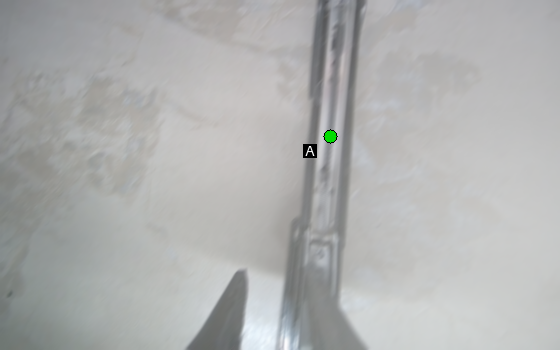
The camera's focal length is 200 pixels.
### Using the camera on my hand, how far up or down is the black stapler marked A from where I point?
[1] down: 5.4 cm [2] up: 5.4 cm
[2]

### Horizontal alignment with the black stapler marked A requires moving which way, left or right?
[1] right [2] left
[1]

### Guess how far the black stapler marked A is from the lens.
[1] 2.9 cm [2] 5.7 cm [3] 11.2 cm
[3]

